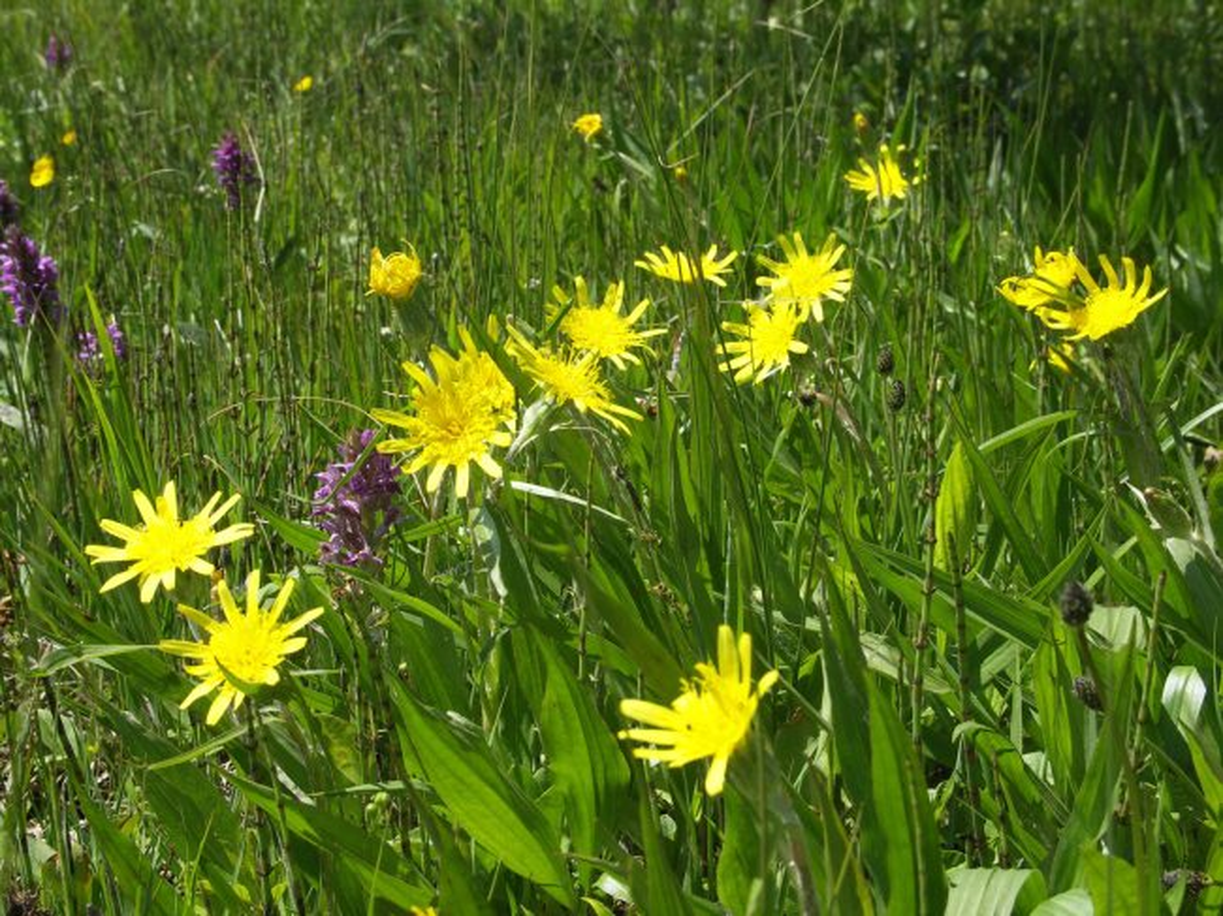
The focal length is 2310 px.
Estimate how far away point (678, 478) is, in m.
0.834
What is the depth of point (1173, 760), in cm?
71.8
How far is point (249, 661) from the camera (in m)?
0.668
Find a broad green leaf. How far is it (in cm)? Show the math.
Position in the image: (484, 798)
Opposite edges: (388, 681), (572, 901)
Span in the image = sqrt((572 - 388)**2 + (901 - 681)**2) = 287 px
True span ~ 8.5 cm
Distance = focal length * true span / span in the image = 2310 * 8.5 / 287 = 68.4 cm
